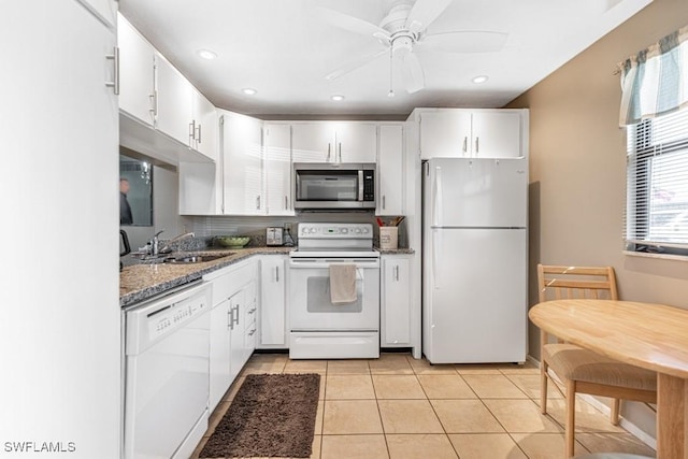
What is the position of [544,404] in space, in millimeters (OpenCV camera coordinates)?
(1279, 1118, 2182)

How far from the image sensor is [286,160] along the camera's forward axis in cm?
345

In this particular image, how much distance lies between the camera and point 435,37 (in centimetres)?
181

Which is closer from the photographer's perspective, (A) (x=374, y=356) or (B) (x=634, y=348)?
(B) (x=634, y=348)

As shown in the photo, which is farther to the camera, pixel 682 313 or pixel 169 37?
pixel 169 37

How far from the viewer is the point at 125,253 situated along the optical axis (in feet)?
6.75

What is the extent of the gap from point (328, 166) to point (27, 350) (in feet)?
9.23

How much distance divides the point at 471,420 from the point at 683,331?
4.07ft

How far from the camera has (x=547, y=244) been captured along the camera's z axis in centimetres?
280

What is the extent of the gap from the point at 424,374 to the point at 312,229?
1671 mm

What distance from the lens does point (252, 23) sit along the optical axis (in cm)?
205

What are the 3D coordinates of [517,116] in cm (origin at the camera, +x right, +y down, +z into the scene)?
(158, -103, 311)

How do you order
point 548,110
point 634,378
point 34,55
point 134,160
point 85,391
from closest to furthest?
point 34,55 < point 85,391 < point 634,378 < point 134,160 < point 548,110

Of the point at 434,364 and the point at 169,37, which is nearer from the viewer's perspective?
the point at 169,37

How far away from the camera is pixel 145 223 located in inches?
96.1

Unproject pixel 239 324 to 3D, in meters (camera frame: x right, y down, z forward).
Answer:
(-0.78, 0.70, 2.53)

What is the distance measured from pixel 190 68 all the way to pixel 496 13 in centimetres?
217

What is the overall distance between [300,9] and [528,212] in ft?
8.11

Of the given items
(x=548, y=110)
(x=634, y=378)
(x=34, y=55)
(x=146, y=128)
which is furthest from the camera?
(x=548, y=110)

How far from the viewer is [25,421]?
2.54 ft

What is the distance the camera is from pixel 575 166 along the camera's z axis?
96.4 inches

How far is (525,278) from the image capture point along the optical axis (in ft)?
9.48

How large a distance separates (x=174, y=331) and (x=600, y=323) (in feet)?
5.75
